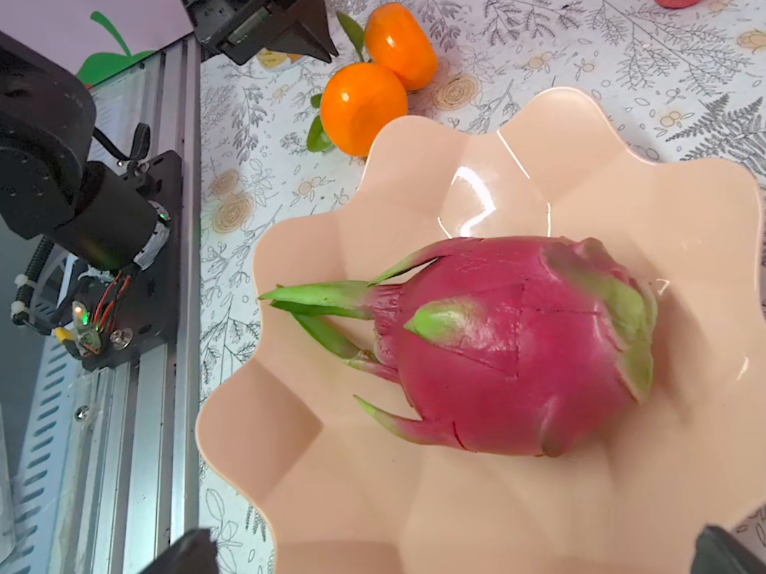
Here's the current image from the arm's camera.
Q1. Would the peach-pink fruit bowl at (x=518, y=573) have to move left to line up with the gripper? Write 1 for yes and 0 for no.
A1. 1

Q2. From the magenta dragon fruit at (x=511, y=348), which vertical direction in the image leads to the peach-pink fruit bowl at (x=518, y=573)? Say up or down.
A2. down

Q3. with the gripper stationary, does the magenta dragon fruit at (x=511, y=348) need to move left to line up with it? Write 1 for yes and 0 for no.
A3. 1

